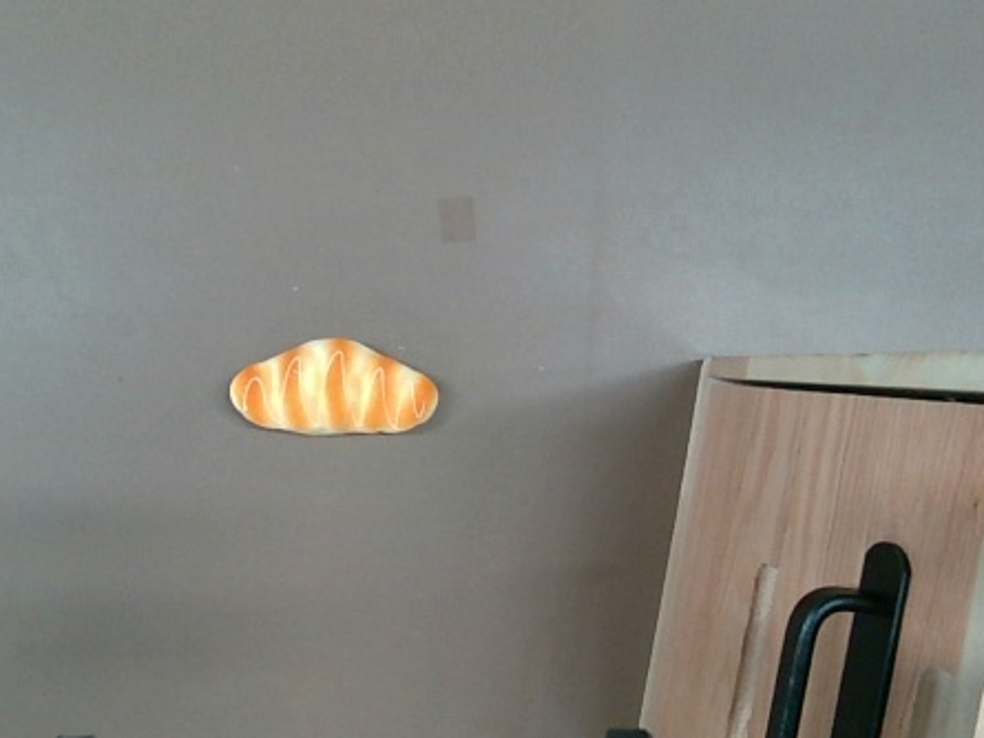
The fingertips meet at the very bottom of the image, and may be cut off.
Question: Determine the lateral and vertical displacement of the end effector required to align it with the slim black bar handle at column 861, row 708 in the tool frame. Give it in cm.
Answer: right by 18.9 and down by 8.3

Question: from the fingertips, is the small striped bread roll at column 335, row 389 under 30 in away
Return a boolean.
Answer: True

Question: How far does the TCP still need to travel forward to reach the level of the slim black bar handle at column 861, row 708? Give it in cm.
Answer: 15.7

